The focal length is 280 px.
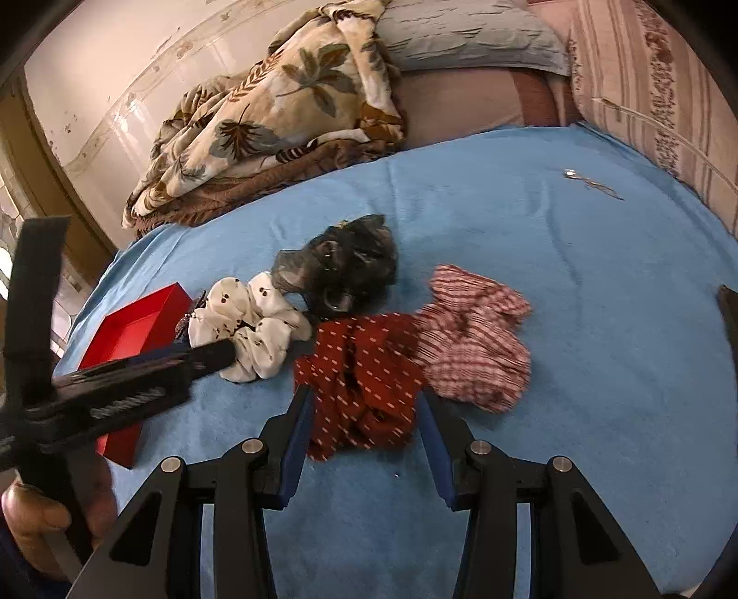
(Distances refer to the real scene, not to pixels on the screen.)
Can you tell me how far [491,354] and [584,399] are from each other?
6.8 centimetres

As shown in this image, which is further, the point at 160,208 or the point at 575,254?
the point at 160,208

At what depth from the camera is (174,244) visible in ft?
1.726

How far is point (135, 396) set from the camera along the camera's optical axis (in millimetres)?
84

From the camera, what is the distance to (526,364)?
12.6cm

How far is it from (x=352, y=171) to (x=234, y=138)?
24.1 centimetres

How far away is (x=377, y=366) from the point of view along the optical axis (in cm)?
14.6

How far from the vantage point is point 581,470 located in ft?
0.321

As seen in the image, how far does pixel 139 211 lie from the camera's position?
0.561 metres

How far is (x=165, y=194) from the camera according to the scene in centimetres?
50.0

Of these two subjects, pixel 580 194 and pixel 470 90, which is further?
pixel 470 90

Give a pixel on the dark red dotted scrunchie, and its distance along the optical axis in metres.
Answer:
[360,373], 0.148 metres

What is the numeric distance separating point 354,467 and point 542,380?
4.75 inches

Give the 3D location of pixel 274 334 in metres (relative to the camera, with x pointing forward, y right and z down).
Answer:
(0.193, -0.063, 0.012)

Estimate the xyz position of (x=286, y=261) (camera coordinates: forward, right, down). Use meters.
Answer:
(0.187, -0.053, -0.039)

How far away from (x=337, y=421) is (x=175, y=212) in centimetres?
73.1

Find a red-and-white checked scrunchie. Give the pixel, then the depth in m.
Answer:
[475, 332], 0.142 m

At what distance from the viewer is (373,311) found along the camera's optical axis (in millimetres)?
218
